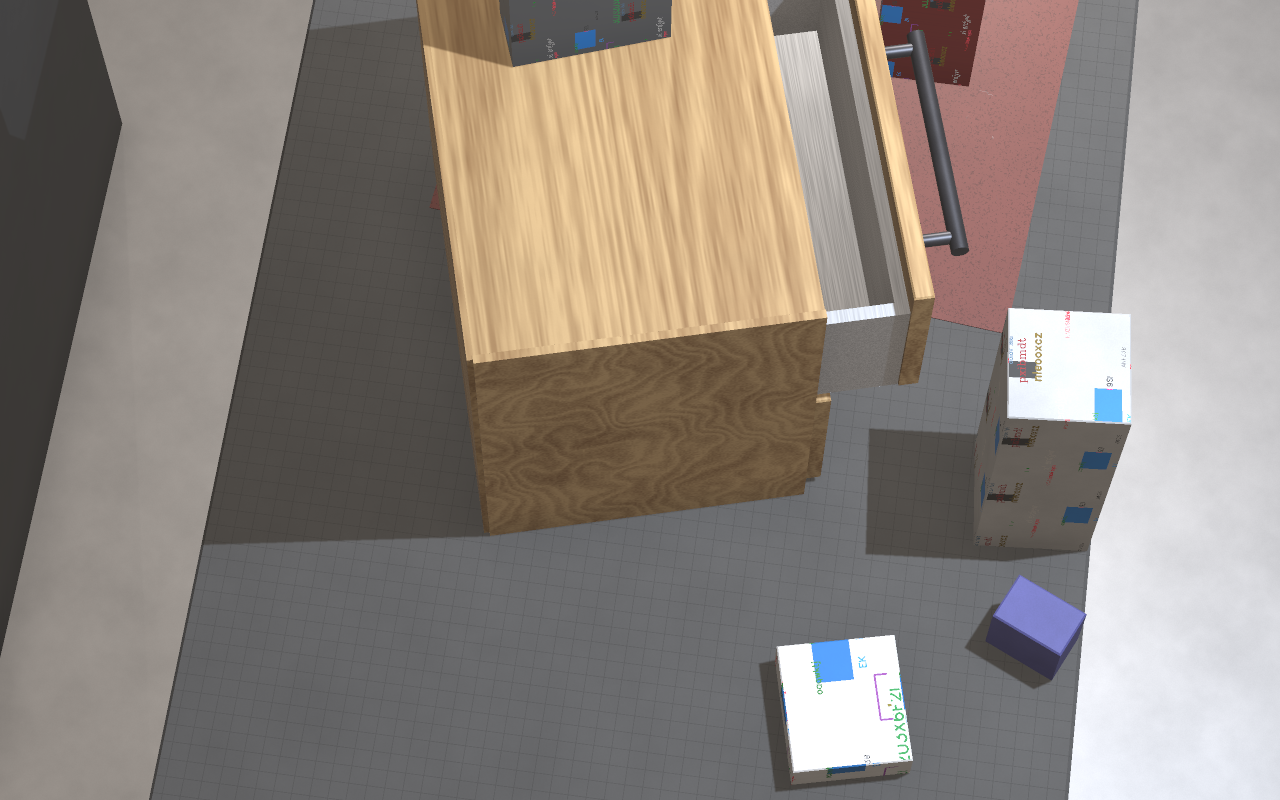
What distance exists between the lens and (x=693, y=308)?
6.121 ft

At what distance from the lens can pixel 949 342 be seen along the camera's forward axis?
2145 millimetres

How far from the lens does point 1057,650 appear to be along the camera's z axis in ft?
6.596

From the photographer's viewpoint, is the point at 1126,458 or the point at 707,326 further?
the point at 1126,458

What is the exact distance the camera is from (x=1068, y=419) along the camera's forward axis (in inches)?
74.99

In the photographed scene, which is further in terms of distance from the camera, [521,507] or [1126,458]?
[1126,458]

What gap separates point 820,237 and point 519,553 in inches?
10.88

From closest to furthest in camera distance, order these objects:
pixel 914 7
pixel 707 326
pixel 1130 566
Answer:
pixel 707 326
pixel 914 7
pixel 1130 566

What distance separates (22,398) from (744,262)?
1.041 metres

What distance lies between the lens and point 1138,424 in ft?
9.435

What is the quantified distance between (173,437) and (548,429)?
981 millimetres

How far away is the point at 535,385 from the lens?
189.0 cm

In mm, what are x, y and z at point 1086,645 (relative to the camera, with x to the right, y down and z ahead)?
(376, 207, 2793)

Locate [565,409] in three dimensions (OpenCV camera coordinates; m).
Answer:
(-0.043, 0.006, 1.926)

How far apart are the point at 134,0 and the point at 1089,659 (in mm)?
1055

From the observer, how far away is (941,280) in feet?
7.095

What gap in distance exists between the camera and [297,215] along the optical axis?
2180 mm

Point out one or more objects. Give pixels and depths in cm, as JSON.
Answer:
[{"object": "box", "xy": [843, 709], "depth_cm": 201.7}]
